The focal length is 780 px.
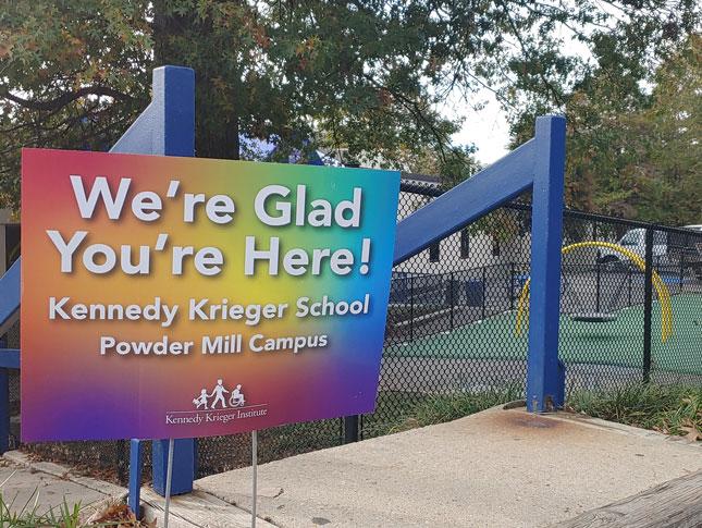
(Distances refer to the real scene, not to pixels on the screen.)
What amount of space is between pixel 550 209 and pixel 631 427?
1.43 meters

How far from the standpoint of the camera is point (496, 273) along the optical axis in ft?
24.1

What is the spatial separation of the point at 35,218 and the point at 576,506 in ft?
7.90

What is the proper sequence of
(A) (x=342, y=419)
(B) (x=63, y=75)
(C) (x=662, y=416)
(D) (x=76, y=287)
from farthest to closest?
(B) (x=63, y=75)
(A) (x=342, y=419)
(C) (x=662, y=416)
(D) (x=76, y=287)

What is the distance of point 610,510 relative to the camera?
3043 millimetres

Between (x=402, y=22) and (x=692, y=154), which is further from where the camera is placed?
(x=692, y=154)

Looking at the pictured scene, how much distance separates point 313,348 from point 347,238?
374 mm

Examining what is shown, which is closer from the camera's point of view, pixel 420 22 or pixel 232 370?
pixel 232 370

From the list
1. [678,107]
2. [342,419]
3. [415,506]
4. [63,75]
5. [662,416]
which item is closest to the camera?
[415,506]

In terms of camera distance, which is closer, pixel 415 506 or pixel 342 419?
pixel 415 506

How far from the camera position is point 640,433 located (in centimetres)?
457

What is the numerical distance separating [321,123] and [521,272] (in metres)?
5.70

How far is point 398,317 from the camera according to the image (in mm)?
7406

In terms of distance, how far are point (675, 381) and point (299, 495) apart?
543 cm

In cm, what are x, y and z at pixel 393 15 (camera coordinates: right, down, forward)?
(56, -328, 1027)

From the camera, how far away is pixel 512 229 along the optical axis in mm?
8117

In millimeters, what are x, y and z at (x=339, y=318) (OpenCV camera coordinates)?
(-39, 179, 2553)

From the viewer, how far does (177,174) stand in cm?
232

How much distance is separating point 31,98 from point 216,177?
8591mm

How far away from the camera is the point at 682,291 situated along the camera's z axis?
12.2 meters

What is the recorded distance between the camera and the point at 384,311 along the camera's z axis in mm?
2633

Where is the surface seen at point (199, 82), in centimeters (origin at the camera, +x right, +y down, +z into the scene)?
(-164, -198, 844)

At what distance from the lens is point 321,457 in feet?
13.0
